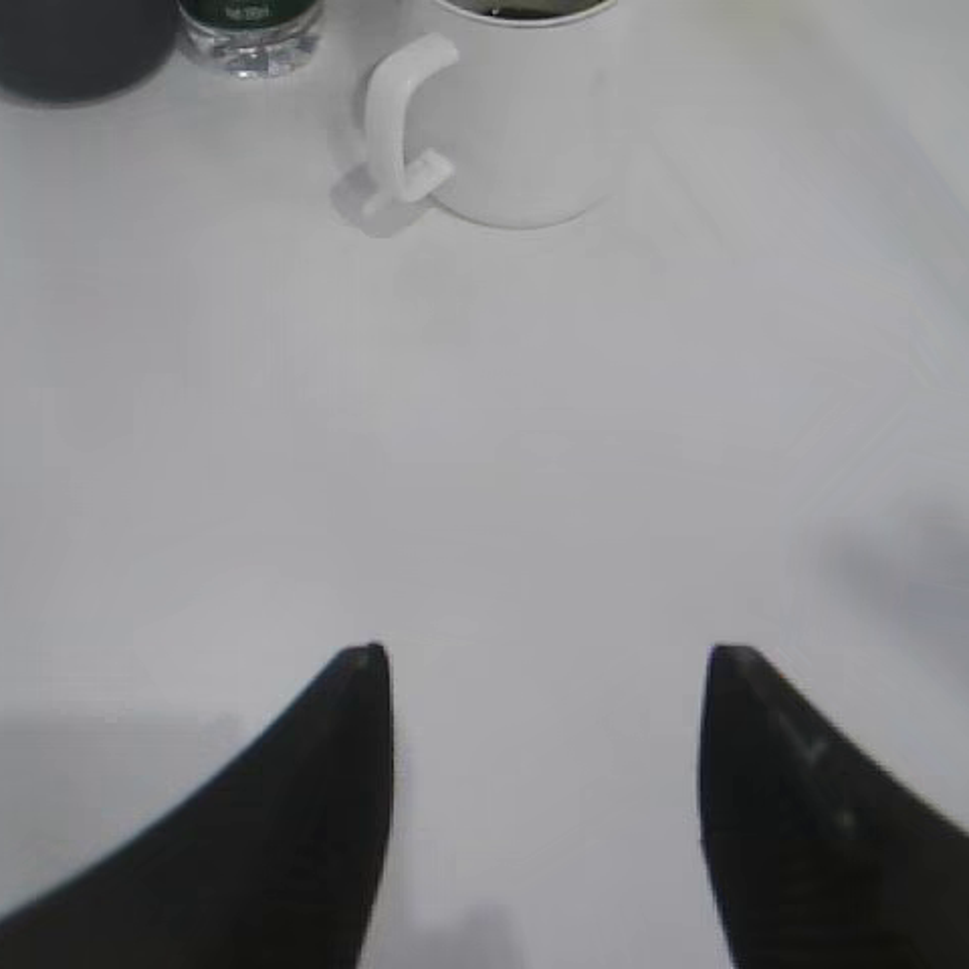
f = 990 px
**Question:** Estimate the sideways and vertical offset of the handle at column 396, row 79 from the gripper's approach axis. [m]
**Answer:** left by 0.04; up by 0.07

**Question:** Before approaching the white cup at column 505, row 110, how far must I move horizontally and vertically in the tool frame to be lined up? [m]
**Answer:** left by 0.01; up by 0.06

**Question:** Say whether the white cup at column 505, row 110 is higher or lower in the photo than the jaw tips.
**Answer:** Higher.

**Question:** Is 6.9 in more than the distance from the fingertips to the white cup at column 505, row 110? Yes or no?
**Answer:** No.

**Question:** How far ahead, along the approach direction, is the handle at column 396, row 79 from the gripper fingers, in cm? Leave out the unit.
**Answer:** 24

